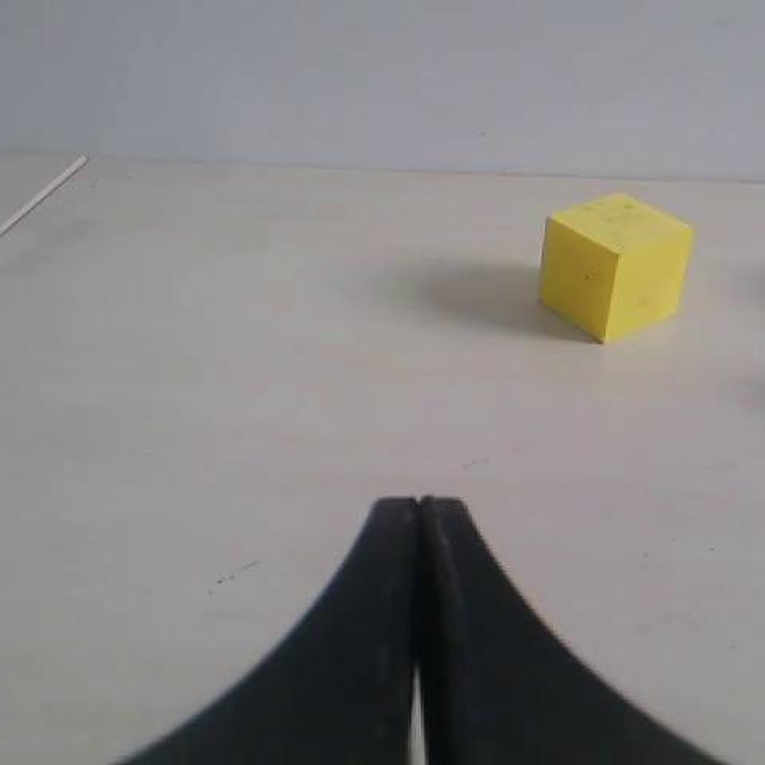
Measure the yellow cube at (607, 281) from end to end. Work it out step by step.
Actual span ≈ 9.2 cm
Edge pixels: (594, 340), (627, 197)
Span in the image = √((627 - 594)² + (340 - 197)²) = 147 px
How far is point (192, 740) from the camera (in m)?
0.060
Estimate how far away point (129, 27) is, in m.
0.625
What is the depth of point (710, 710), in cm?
27.6
